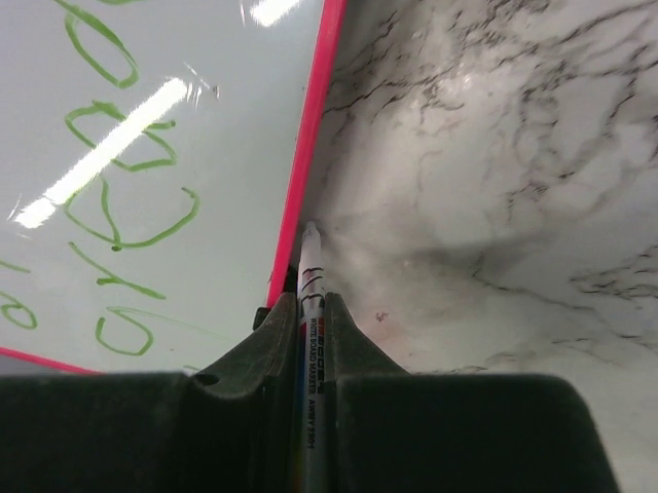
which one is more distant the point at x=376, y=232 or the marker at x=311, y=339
point at x=376, y=232
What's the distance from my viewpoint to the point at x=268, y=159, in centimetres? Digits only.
14.1
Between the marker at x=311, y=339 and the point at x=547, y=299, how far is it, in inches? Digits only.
3.2
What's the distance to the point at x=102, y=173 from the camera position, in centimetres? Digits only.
15.3
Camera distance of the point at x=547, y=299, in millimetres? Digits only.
134
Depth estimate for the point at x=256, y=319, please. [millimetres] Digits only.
176
